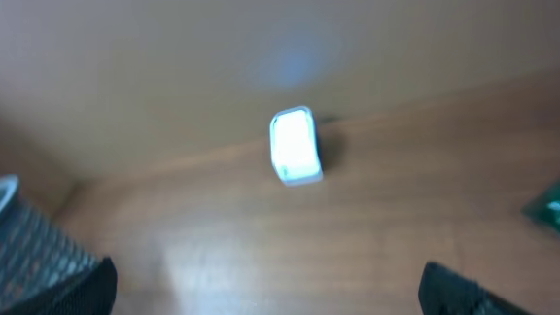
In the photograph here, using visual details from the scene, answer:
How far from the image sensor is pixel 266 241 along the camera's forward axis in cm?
58.0

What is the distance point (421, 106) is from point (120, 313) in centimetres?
73.1

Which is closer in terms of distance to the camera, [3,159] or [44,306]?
[44,306]

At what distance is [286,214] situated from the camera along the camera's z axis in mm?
604

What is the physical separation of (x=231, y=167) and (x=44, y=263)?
417mm

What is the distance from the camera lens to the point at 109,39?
640 millimetres

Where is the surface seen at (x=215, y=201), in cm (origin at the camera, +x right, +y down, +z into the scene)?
(-14.7, 10.0, 71.0)

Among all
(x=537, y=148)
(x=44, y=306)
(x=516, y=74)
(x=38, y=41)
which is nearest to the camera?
(x=44, y=306)

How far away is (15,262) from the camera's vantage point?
1.683 ft

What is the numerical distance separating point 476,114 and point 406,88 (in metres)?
0.133

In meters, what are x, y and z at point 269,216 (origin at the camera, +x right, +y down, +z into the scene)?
(-0.020, 0.116, 0.618)

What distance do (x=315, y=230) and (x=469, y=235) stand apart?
0.231m

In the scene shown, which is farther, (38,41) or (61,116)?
(61,116)

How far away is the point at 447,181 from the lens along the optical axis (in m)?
0.518

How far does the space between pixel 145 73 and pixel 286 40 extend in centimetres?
32.7

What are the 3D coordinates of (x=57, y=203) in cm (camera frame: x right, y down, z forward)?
(-71.6, 14.9, 98.0)

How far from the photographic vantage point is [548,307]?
36.6cm

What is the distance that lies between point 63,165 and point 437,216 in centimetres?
107.5

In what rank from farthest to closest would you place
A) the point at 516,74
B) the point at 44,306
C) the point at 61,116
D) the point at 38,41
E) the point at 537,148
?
the point at 61,116
the point at 38,41
the point at 516,74
the point at 537,148
the point at 44,306

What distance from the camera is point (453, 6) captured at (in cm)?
52.0

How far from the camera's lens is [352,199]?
22.31 inches

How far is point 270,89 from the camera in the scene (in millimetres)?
685

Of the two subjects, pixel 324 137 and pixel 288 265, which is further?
pixel 324 137
